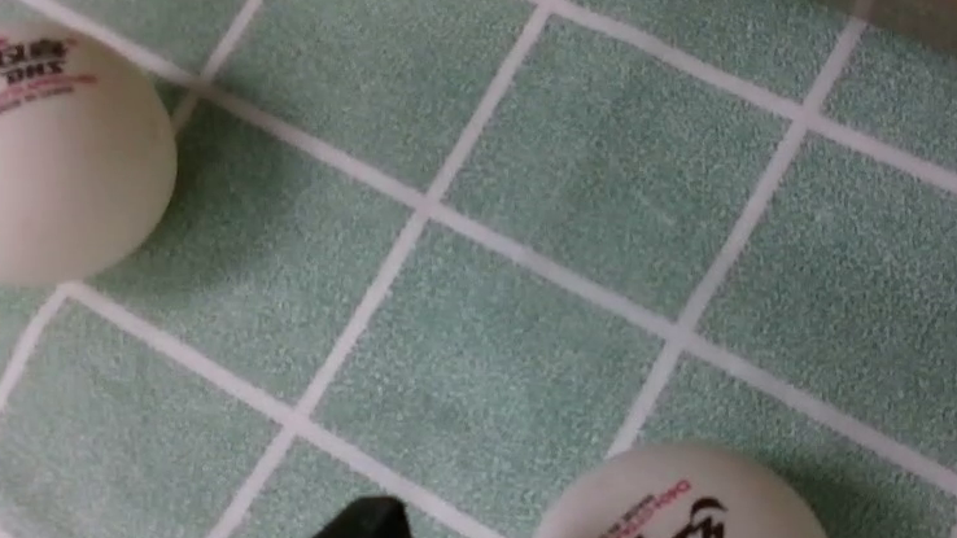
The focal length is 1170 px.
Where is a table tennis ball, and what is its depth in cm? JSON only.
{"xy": [23, 135], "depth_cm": 16.2}
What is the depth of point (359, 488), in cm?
17.7
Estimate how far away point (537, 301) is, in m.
0.180
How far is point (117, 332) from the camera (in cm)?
19.2
